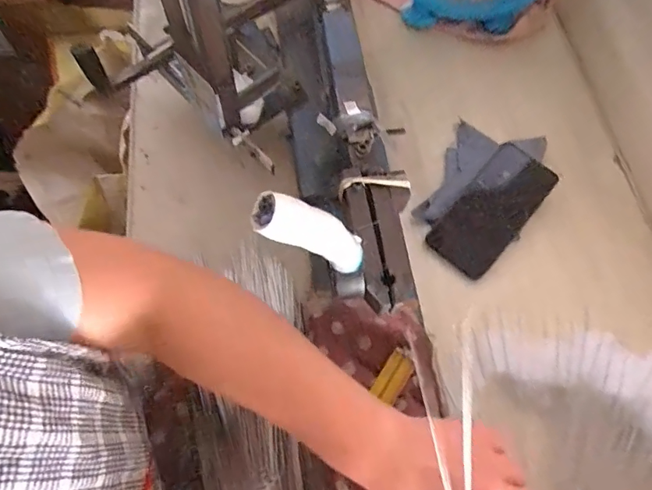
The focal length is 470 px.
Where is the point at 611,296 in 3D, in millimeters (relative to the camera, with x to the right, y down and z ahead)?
(315, 57, 517)

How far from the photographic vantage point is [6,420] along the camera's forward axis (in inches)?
7.94

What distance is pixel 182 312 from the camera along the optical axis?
0.29 m

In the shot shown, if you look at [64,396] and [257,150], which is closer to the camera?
[64,396]

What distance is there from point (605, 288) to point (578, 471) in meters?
0.20

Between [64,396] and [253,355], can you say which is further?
[253,355]

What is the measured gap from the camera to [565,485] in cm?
43.1

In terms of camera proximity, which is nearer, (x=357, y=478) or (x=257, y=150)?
(x=357, y=478)

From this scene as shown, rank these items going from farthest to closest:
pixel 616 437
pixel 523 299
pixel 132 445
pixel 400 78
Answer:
pixel 400 78
pixel 523 299
pixel 616 437
pixel 132 445

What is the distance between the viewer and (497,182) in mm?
549

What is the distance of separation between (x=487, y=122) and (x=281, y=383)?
0.46 meters

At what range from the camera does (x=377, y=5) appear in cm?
69.6

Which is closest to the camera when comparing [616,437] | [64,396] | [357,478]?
[64,396]

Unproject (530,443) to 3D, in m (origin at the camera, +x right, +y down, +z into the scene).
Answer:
(0.196, 0.190, 0.448)

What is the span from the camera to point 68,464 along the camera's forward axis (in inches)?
9.02

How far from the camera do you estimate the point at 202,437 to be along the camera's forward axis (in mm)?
404

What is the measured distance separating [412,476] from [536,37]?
0.61 m

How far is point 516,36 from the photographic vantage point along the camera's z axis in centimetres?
65.4

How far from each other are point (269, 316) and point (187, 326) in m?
0.05

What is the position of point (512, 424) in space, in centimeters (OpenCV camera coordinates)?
(18.2, 17.5, 45.4)

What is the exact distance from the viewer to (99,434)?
0.25 meters

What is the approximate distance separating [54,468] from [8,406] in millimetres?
42

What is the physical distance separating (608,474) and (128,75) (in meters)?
0.61
